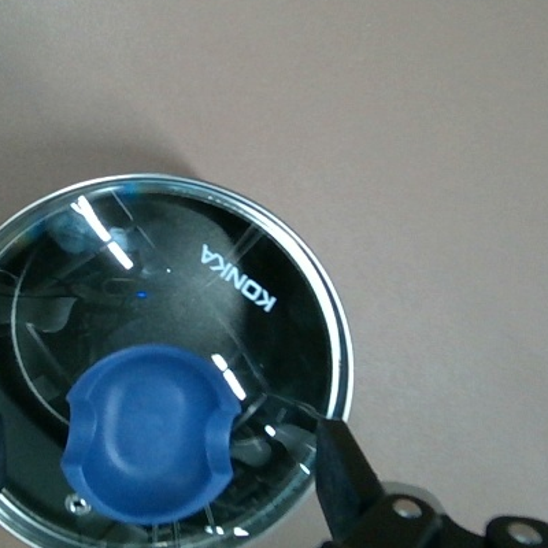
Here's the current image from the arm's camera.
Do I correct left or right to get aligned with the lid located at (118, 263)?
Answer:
Relative to my fingers, the lid located at (118, 263) is on my left.
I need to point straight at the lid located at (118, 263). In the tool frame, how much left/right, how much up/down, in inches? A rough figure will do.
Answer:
To line the gripper up with the lid located at (118, 263) in its own frame, it should move 1 inch left and 2 inches up.
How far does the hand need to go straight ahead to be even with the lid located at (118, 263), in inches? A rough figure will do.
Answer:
The approach-axis offset between the TCP and the lid located at (118, 263) is 3 inches.
